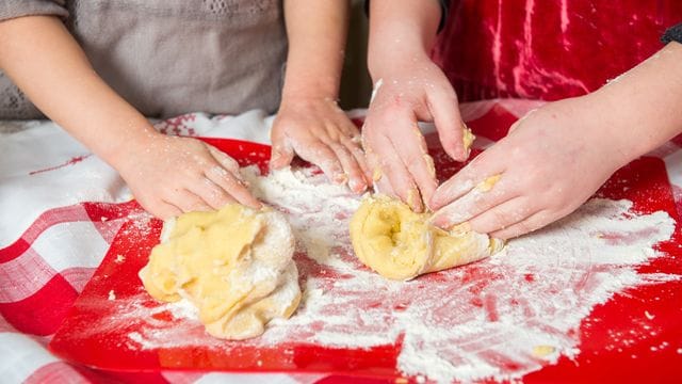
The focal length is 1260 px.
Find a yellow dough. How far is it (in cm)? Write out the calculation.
Position in the image: (227, 268)
Endpoints: (150, 255), (297, 281)
Span in pixels = sqrt((297 - 150)**2 + (281 - 255)**2) = 149 px
Physical span ~ 11.5 cm
Depth = focal length * physical span / span in pixels = 1260 * 11.5 / 149 = 97.2 cm
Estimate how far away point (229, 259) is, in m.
0.960
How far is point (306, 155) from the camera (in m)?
1.209
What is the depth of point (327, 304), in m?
0.996
